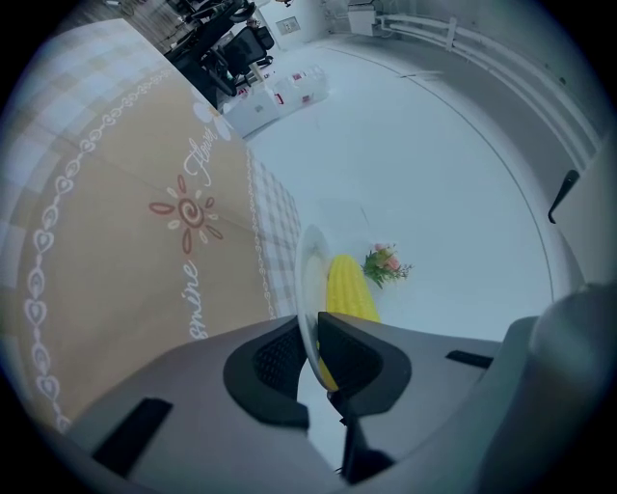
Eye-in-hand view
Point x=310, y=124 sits 35.5 inches from the camera.
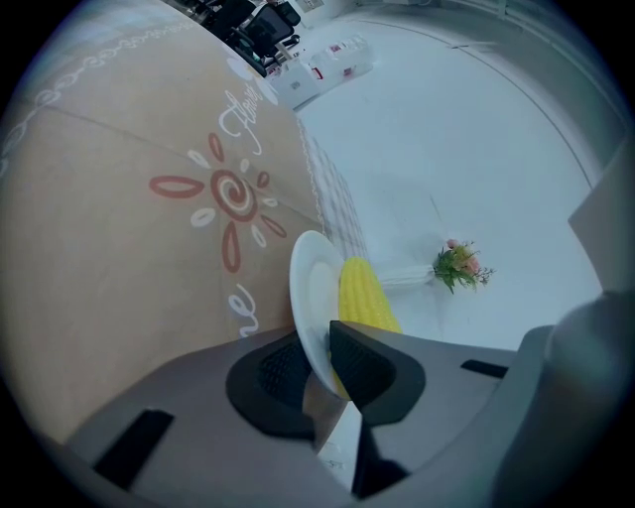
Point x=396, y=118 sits 22.4 inches from the camera.
